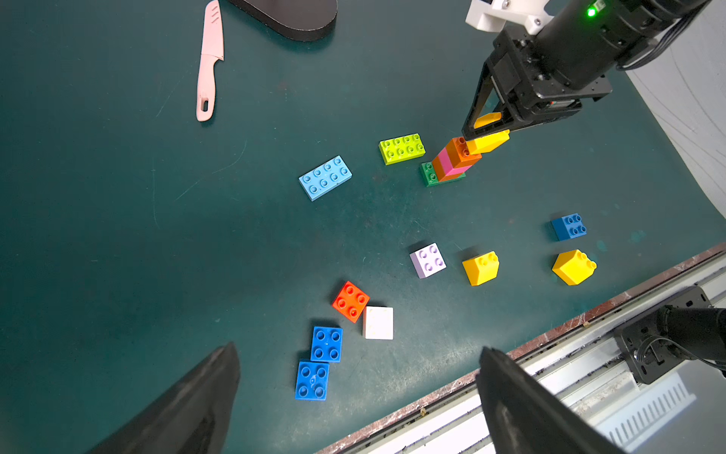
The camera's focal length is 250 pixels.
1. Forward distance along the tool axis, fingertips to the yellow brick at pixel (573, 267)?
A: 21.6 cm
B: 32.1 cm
A
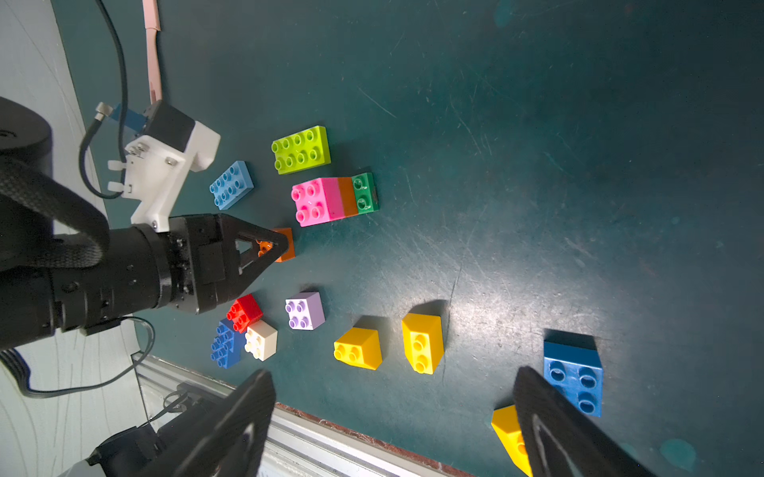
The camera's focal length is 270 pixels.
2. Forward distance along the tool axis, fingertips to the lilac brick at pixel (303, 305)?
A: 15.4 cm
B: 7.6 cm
A
